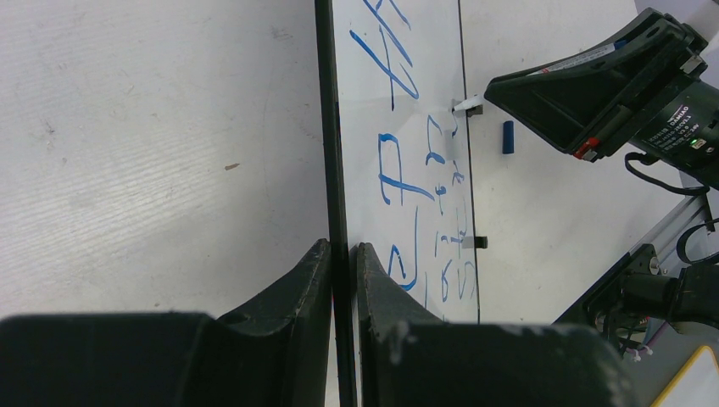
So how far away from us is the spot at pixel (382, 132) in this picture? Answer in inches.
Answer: 7.0 in
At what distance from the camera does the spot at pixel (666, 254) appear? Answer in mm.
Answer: 627 mm
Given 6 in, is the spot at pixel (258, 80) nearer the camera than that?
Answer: no
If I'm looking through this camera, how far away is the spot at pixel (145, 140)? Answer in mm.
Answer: 282 mm
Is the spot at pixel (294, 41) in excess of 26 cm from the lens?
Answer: yes
